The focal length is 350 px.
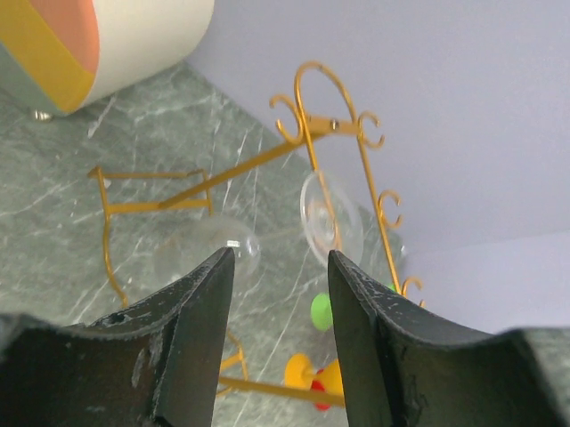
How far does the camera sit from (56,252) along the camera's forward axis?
0.408 m

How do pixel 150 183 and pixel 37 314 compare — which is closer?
pixel 37 314

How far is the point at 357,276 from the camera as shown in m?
0.116

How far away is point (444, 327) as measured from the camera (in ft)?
0.232

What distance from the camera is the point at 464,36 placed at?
46.5 centimetres

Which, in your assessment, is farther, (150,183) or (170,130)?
(170,130)

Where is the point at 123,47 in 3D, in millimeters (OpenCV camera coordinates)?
(-147, -153, 314)

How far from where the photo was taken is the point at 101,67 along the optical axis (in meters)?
0.308

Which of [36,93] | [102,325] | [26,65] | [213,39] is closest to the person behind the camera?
[102,325]

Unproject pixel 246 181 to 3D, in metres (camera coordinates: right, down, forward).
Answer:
(-0.070, -0.064, 0.646)

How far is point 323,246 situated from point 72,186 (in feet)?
1.218

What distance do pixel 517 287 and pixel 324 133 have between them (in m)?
0.770

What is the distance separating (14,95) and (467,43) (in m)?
0.572

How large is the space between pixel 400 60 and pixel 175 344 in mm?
550

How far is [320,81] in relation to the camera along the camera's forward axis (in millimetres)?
585

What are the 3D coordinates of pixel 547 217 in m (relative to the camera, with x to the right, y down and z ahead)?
(0.582, 0.004, 0.762)

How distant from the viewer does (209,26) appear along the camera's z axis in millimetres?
538

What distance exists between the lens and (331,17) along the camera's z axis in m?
0.481

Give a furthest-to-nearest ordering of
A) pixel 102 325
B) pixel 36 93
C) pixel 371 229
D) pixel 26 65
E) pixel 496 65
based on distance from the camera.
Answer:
pixel 371 229, pixel 496 65, pixel 36 93, pixel 26 65, pixel 102 325

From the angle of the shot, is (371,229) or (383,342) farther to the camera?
(371,229)

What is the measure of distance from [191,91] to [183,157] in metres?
0.130

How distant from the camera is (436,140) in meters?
0.642

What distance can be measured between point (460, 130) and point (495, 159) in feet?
0.348
